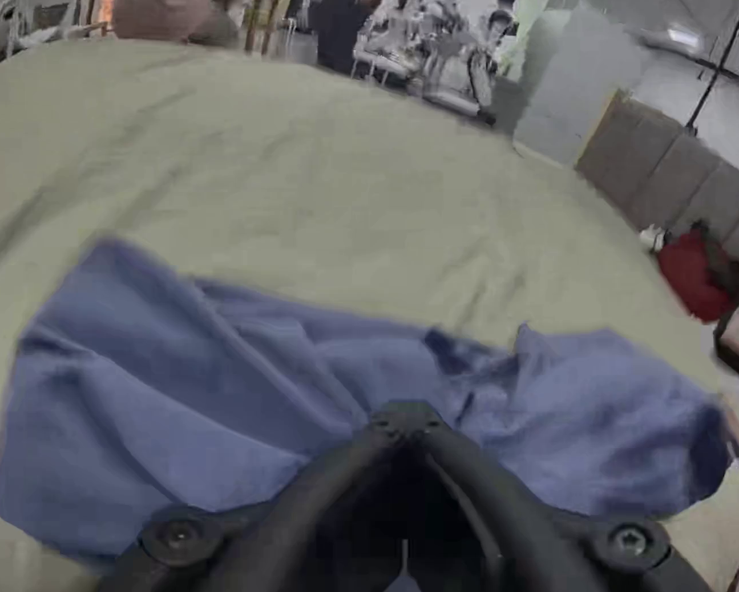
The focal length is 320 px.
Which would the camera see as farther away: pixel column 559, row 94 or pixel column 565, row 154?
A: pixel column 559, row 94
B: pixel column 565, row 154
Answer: B
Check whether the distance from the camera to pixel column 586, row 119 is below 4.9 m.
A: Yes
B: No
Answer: A
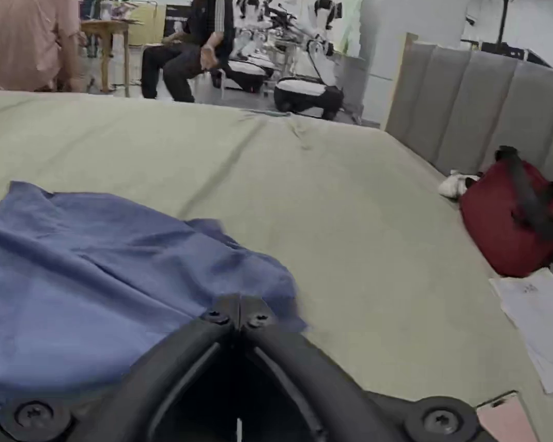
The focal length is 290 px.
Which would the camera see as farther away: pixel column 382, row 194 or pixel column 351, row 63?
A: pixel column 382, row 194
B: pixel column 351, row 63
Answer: B
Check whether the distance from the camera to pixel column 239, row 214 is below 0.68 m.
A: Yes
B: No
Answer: A
